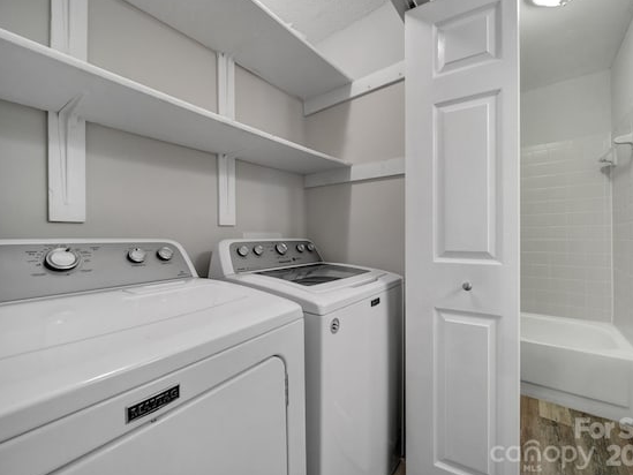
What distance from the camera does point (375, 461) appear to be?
4.04 ft

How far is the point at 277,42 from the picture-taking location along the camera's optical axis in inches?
59.0

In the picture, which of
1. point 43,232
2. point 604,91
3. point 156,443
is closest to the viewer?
point 156,443

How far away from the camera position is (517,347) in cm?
103

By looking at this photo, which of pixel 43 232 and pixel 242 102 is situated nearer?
pixel 43 232

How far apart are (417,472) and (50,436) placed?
1391mm

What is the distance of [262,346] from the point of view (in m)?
0.76

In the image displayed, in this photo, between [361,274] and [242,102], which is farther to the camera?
[242,102]

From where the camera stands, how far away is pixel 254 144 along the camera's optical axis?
144 cm

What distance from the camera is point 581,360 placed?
74.9 inches

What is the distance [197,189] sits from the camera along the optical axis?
4.93ft

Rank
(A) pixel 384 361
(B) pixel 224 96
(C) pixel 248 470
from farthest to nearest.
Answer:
(B) pixel 224 96, (A) pixel 384 361, (C) pixel 248 470

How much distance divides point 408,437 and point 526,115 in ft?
10.1

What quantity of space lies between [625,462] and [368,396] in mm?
1589

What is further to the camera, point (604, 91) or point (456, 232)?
point (604, 91)

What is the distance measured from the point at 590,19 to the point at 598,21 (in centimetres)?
8

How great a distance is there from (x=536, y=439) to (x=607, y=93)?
2.84 meters

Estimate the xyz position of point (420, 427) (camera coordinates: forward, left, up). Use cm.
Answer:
(122, -47, -85)

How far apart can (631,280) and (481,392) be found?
183cm

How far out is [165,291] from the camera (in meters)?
0.98

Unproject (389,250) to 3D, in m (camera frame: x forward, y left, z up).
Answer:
(1.69, -0.45, -0.08)

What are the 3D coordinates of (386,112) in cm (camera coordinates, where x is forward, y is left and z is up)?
(172, -44, 78)

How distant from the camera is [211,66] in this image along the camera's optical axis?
1557 millimetres
